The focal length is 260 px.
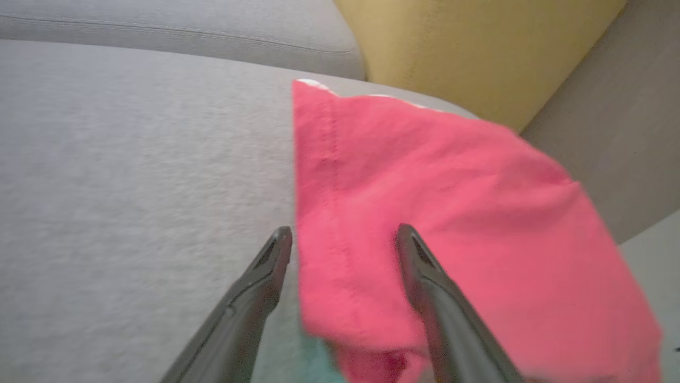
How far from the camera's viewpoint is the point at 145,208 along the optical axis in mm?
113

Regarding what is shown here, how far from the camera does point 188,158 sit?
134mm

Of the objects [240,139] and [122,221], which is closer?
[122,221]

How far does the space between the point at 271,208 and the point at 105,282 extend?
0.067 metres

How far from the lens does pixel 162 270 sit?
0.324ft

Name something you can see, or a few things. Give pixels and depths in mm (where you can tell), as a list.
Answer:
- garment (425,186)
- seat (106,186): 114 mm
- yellow backrest (452,42): 363 mm

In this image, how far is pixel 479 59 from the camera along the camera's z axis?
375mm

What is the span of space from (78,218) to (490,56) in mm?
481

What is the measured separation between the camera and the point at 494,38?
1.160ft

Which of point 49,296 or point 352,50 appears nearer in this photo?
point 49,296

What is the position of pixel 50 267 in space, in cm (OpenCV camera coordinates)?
(-10.3, 1.9, 8.8)

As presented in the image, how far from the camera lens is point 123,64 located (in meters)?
0.188

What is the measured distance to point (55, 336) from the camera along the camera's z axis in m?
0.076

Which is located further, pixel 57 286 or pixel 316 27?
pixel 316 27

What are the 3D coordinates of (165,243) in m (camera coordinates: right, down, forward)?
(-0.071, 0.013, 0.106)

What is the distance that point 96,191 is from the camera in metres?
0.111

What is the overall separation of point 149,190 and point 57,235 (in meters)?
0.036

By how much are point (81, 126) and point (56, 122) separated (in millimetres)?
15
